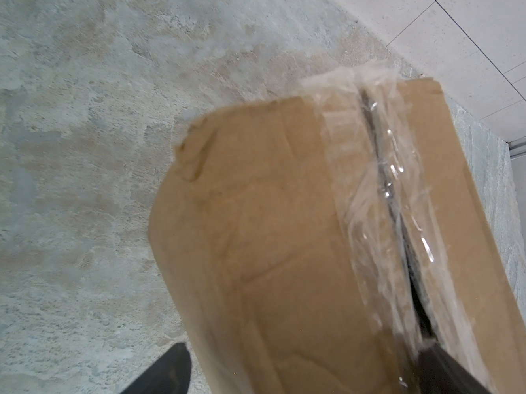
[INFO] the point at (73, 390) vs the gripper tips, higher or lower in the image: lower
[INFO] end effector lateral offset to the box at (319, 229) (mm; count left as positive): -6
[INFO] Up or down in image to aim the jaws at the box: up
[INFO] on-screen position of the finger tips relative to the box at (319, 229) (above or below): below
